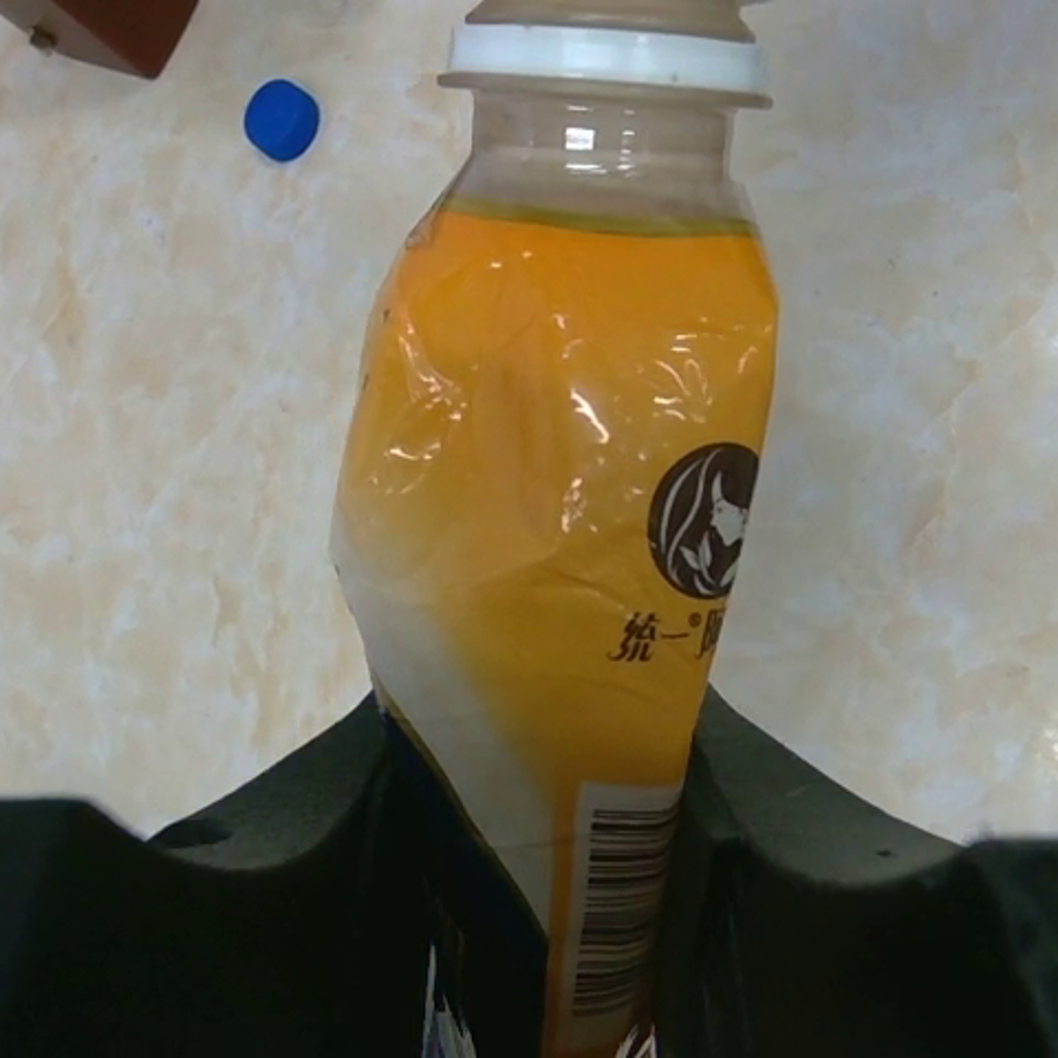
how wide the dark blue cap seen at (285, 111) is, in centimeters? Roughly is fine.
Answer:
3 centimeters
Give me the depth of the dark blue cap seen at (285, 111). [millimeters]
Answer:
378 millimeters
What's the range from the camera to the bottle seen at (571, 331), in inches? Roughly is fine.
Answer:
3 inches
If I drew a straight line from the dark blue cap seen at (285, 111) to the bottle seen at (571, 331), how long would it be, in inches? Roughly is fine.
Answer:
14 inches
